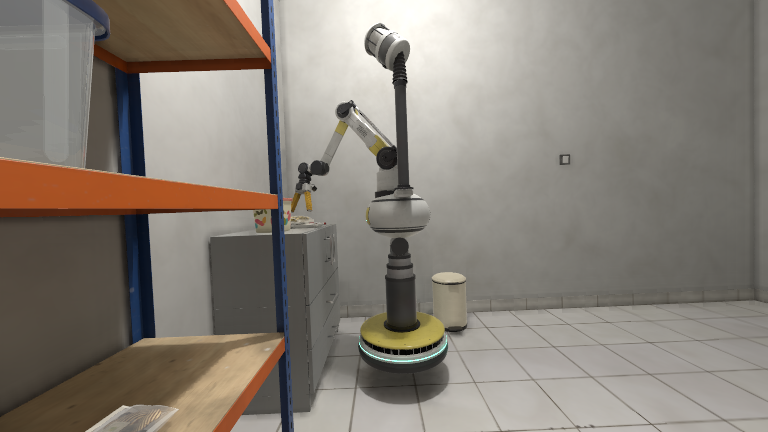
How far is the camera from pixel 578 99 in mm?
2232

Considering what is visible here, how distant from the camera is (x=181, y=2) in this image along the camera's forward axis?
1.944 ft

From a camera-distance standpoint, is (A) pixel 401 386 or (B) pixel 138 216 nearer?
(B) pixel 138 216

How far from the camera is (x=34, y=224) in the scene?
0.592 metres

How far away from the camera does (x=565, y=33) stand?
221.6 cm

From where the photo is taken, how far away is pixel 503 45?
221.2cm

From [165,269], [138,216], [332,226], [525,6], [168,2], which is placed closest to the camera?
[168,2]

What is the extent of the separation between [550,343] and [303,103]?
97.69 inches

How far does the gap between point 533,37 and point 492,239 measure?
168.9cm

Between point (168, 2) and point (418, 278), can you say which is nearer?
point (168, 2)

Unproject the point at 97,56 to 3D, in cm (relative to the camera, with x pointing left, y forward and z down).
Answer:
(77.0, 72.6, -42.9)

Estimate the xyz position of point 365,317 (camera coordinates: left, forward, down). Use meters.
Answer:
(0.153, 2.238, 0.841)

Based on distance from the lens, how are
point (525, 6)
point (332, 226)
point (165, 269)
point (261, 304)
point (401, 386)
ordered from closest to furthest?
point (165, 269), point (261, 304), point (401, 386), point (332, 226), point (525, 6)

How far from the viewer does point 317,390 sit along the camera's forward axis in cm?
135.0

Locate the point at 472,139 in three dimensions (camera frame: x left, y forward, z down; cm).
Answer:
(-73.0, 223.0, -63.1)

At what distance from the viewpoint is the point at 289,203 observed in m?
1.362

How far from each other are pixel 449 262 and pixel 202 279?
1.726 metres

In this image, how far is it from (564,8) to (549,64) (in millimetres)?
467

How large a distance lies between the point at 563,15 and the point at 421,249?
7.356ft

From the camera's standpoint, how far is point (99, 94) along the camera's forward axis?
74.2cm

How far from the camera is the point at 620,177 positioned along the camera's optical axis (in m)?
2.253

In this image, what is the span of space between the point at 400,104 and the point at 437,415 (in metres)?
1.364
